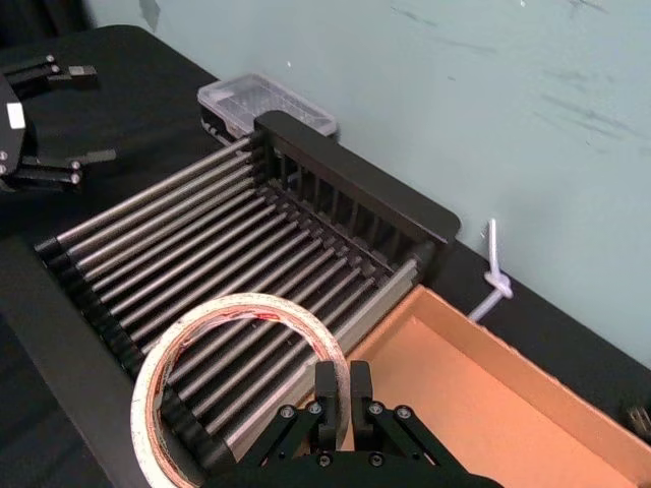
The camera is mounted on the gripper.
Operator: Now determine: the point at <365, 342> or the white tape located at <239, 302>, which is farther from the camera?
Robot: point at <365, 342>
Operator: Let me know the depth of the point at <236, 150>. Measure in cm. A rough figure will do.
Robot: 37
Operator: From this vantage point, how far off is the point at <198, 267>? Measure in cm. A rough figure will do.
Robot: 36
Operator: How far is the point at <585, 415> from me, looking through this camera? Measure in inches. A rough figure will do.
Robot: 11
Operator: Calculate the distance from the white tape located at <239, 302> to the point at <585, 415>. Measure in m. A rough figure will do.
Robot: 0.25
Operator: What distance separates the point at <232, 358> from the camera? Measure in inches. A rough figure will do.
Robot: 12
